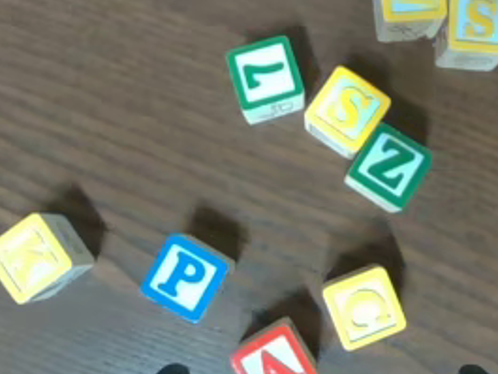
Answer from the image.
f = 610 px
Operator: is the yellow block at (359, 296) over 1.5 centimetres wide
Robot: yes
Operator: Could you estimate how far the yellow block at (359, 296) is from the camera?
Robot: roughly 27.1 centimetres
